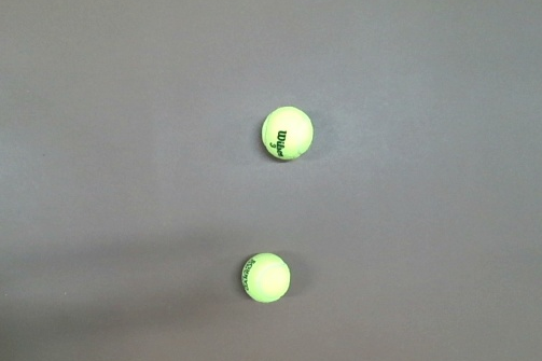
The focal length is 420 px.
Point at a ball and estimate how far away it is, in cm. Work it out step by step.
Location: (266, 273)
Opposite edges: (265, 253), (265, 302)
Apparent size = 302 - 253 = 49 px
Physical size ≈ 6.5 cm
Distance = focal length * physical size / apparent size = 420 * 6.5 / 49 = 55.7 cm
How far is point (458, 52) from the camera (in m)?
0.570
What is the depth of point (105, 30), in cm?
56.7
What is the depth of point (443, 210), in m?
0.602
